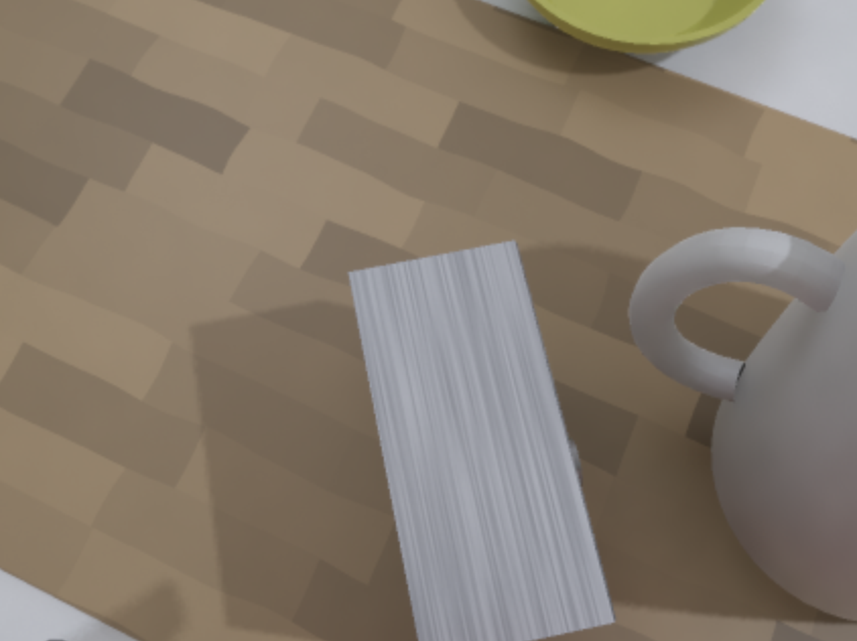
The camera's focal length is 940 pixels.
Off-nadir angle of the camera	19 degrees
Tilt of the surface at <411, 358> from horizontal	0 degrees
